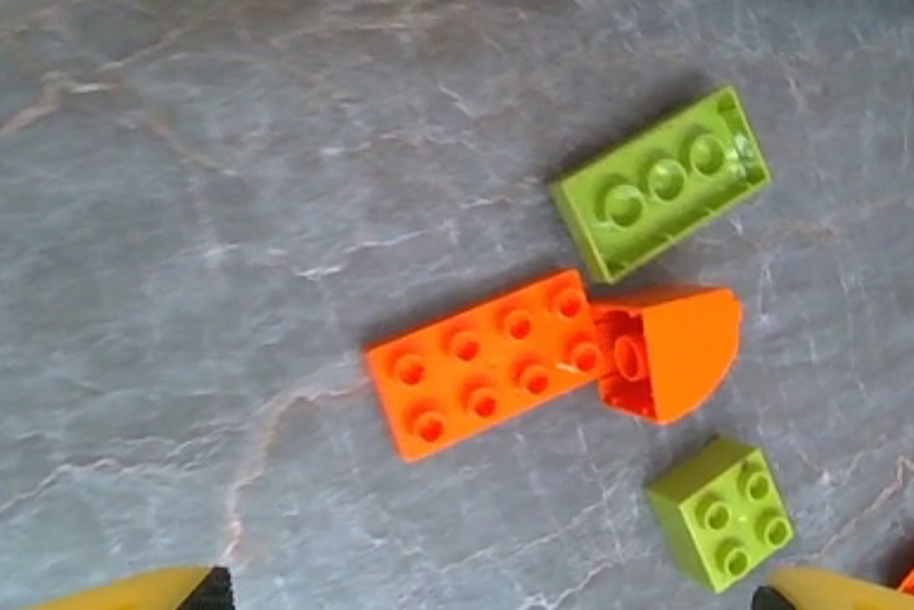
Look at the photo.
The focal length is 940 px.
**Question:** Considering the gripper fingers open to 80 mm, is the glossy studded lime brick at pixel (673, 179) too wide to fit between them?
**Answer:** No

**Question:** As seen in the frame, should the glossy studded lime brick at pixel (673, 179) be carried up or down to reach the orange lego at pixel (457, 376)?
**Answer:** Down

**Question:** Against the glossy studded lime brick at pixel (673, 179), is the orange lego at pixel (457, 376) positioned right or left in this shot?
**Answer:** Left

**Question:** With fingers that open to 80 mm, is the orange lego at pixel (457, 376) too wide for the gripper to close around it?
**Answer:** No

